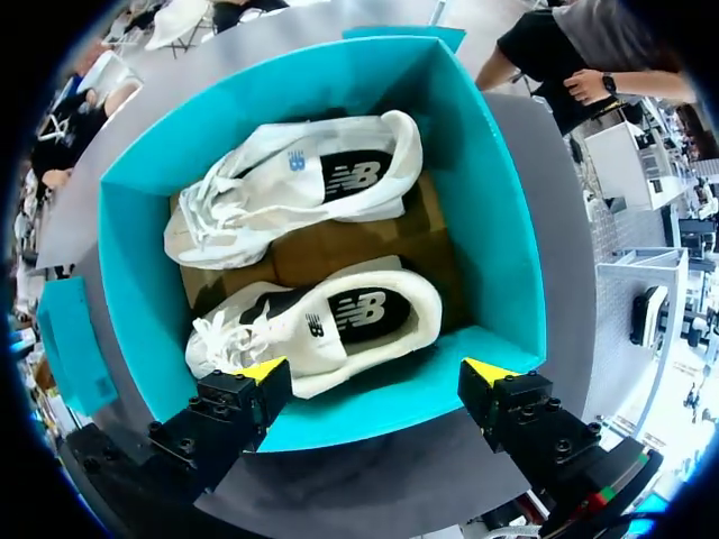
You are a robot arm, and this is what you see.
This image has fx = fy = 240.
> I'm wondering how far the shoebox at (506,258) is from the point at (484,158). (Unit: metres) Digits only.
0.084
> Judging from the image, how far is the point at (347,402) from the point at (517,282)? (Unit: metres) Digits only.
0.176
> Is the separation between the point at (409,277) and the camera under 0.1 metres?
no
